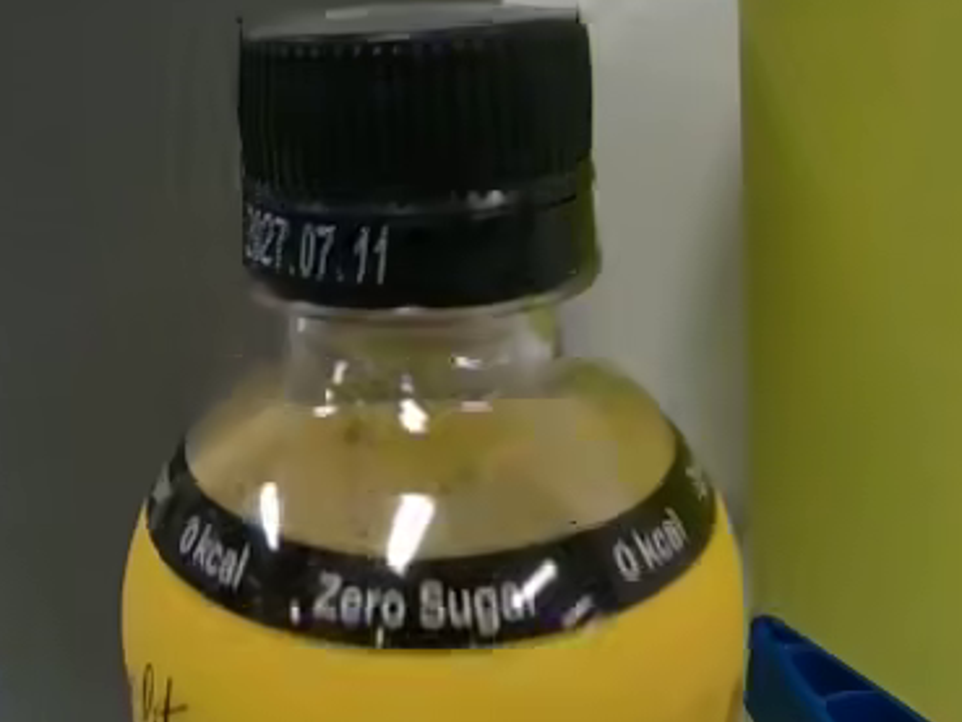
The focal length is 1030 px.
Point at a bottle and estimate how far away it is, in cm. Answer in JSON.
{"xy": [434, 689], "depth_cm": 7.7}
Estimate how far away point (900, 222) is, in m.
0.171
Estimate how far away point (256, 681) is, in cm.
8.2
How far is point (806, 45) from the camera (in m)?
0.181
